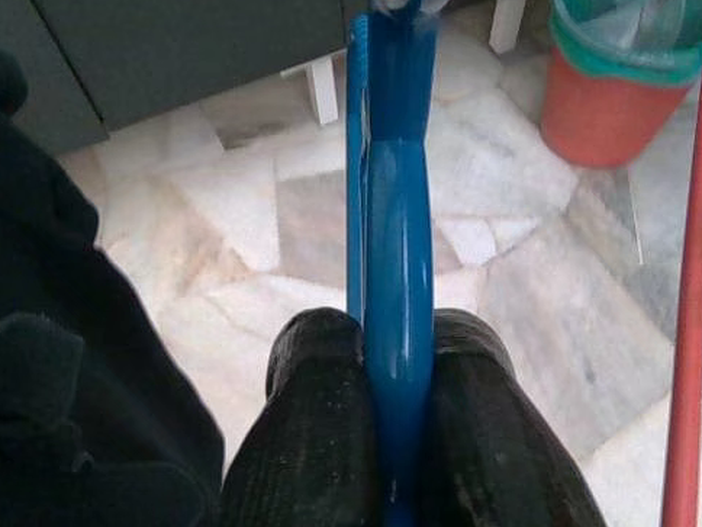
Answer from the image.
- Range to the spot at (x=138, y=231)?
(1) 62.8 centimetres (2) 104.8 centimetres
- (2) 104.8 centimetres
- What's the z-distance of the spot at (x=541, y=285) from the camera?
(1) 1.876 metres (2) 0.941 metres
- (2) 0.941 metres
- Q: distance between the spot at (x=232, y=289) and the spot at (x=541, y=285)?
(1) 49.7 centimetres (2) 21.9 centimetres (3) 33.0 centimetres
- (1) 49.7 centimetres
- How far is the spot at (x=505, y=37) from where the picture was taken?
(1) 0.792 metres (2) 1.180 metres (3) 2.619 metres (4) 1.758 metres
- (2) 1.180 metres
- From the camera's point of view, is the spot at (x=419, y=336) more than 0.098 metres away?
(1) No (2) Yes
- (1) No
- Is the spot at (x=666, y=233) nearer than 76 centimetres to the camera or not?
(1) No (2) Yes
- (1) No
